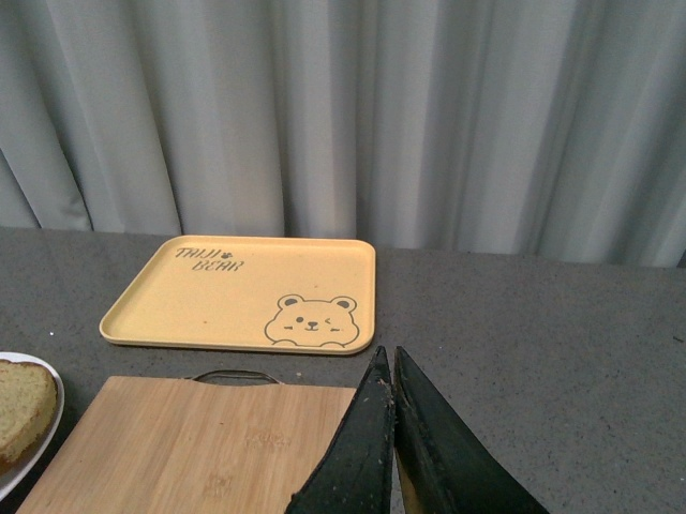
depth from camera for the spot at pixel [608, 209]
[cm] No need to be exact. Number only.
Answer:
58
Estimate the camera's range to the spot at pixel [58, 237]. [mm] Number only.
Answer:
677
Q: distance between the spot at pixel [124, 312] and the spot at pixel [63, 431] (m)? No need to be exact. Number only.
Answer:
0.16
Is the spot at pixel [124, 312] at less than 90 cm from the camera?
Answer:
Yes.
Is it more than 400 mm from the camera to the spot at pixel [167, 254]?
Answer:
Yes.
